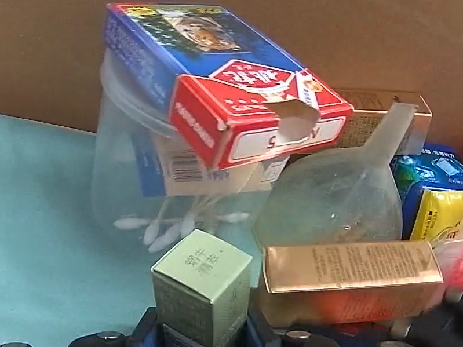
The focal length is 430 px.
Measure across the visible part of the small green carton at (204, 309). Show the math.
Real size ≈ 2.7 cm
Edges: (156, 304), (246, 315)
Apparent size = √((246 - 156)² + (315 - 304)²) = 91 px
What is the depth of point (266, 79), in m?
0.147
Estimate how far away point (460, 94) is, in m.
0.232
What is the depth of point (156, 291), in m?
0.118
